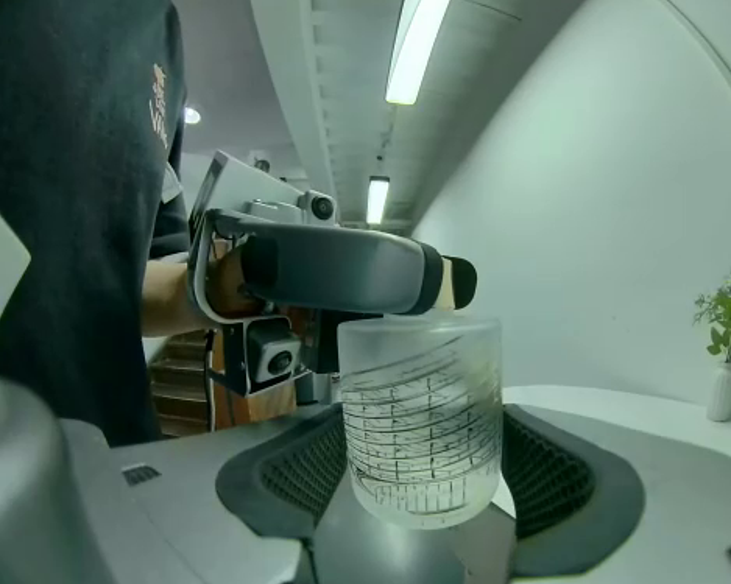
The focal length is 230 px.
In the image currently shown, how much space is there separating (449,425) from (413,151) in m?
2.98

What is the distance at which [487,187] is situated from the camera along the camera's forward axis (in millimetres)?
1387

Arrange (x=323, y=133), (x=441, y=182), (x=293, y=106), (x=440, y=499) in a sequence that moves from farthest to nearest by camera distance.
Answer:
(x=441, y=182) > (x=323, y=133) > (x=293, y=106) > (x=440, y=499)

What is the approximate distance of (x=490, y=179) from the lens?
4.397ft

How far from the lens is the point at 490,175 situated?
1.34m

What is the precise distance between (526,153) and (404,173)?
2.22 meters

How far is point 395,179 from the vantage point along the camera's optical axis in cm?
315.1

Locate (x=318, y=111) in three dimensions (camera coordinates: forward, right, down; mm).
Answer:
(1789, -472, -1575)

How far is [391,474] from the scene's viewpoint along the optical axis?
0.08 metres

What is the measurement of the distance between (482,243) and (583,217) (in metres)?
0.87

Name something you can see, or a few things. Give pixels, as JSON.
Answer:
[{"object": "clear measuring cup", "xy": [423, 421]}]

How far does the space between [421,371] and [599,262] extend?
91.4 centimetres

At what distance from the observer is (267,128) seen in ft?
8.14

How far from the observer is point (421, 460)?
0.08 m

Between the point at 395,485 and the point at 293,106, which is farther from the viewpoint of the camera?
the point at 293,106

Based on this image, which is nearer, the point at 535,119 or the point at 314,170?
the point at 535,119

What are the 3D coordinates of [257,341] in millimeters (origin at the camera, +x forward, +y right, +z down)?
(125, -59, 27)

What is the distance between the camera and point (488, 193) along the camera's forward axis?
1.37 m
